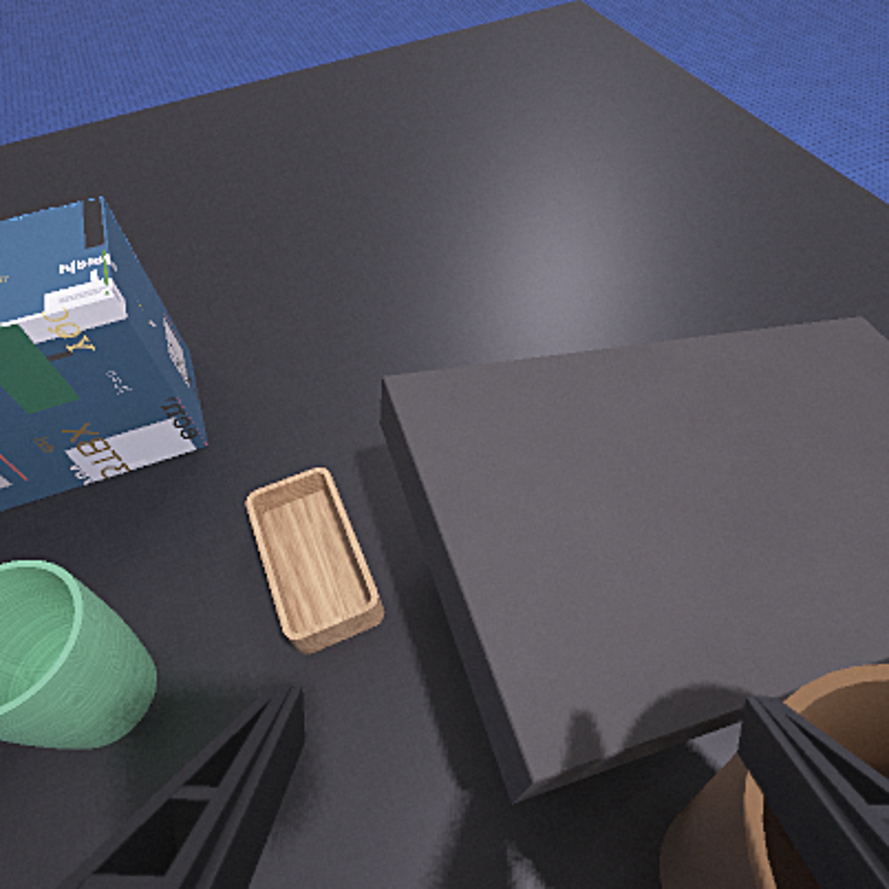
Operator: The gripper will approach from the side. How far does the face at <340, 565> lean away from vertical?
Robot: 90 deg
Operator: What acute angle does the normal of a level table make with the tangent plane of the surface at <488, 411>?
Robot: 78 deg
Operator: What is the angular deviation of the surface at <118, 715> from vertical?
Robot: 8 deg
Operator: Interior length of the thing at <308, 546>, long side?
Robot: 3 inches
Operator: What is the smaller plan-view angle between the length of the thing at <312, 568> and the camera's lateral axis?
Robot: 67 deg
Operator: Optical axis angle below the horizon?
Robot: 52 deg
